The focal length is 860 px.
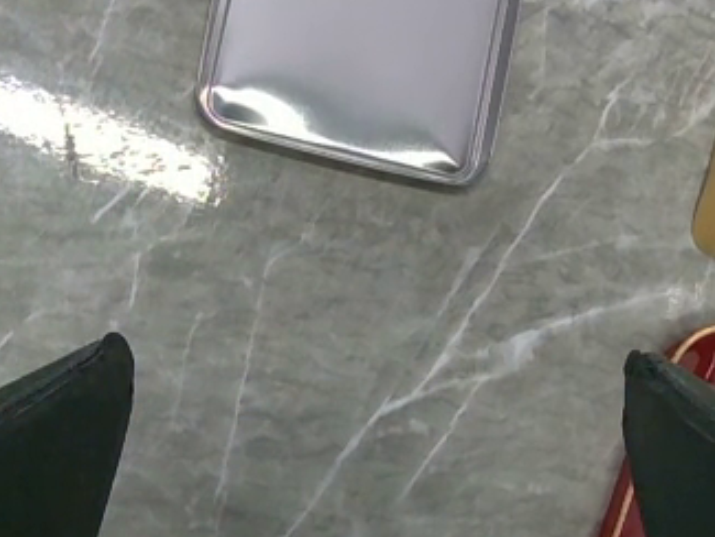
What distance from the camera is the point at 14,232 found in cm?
31.5

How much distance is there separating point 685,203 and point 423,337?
5.41 inches

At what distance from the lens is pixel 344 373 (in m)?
0.344

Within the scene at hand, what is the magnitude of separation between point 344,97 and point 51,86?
108 mm

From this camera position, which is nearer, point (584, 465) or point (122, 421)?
point (122, 421)

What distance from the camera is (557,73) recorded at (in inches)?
14.41

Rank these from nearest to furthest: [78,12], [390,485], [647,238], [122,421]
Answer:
[122,421]
[78,12]
[390,485]
[647,238]

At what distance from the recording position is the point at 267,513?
0.337 m

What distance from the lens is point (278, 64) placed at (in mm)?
336

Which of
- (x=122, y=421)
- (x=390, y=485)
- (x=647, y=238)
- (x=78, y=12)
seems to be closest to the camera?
(x=122, y=421)

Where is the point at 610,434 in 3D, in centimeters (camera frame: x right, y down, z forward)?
(11.1, 7.3, 37.2)

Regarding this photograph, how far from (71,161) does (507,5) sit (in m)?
0.186

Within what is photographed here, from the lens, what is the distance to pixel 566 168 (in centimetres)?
36.7

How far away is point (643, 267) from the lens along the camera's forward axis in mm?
376

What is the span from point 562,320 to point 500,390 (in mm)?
41

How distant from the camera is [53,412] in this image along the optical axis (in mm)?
121

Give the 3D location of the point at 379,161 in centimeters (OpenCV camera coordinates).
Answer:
(0.9, -4.2, 34.2)

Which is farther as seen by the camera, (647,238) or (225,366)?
(647,238)

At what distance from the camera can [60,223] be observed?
31.9 cm

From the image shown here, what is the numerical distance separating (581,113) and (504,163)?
0.043 metres

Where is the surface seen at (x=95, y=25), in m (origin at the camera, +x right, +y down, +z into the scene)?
(-0.096, -0.089, 0.321)

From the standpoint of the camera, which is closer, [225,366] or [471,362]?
[225,366]

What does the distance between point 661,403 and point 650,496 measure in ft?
0.051
